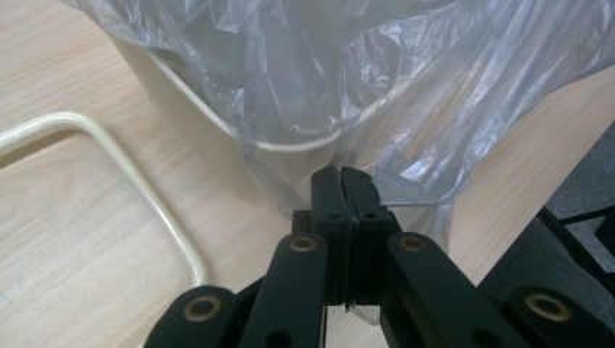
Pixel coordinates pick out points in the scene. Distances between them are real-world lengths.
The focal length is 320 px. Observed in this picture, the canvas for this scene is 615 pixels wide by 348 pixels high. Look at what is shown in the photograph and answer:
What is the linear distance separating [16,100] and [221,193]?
14.8 cm

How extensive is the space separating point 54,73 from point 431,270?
270 mm

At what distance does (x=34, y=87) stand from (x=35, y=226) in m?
0.096

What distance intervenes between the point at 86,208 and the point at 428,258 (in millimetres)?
215

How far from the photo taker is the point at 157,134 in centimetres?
22.2

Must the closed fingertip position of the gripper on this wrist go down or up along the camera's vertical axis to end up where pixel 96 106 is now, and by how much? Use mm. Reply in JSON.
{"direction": "up", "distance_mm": 55}

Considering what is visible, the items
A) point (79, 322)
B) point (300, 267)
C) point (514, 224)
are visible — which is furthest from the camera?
point (514, 224)

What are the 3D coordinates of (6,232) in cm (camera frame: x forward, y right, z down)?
(18.8, -18.1, 3.5)

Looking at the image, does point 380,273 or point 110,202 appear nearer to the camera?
point 380,273

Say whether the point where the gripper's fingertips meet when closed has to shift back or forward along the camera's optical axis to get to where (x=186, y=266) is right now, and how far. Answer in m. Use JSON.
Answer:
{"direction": "forward", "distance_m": 0.091}

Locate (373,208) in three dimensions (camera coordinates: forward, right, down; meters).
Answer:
(0.083, 0.017, 0.009)

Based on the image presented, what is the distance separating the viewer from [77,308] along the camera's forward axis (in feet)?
0.611

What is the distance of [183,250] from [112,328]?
5.9 cm

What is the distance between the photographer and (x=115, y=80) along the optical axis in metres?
0.226

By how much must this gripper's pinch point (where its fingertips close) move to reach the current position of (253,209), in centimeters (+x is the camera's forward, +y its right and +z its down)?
(10.9, -4.8, 1.7)

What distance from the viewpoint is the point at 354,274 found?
0.079 m

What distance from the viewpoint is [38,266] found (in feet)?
0.615

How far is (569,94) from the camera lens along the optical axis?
322mm

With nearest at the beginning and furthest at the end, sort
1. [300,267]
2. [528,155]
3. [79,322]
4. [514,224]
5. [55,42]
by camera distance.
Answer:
1. [300,267]
2. [79,322]
3. [55,42]
4. [514,224]
5. [528,155]

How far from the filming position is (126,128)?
21.9 centimetres

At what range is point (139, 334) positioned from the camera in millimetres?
189

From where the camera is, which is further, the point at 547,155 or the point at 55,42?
the point at 547,155

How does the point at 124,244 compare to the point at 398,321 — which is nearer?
the point at 398,321

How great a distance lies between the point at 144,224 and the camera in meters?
0.206

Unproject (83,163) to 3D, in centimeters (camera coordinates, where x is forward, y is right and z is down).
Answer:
(20.7, -14.9, -0.7)

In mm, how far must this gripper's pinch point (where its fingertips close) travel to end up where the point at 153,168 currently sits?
155
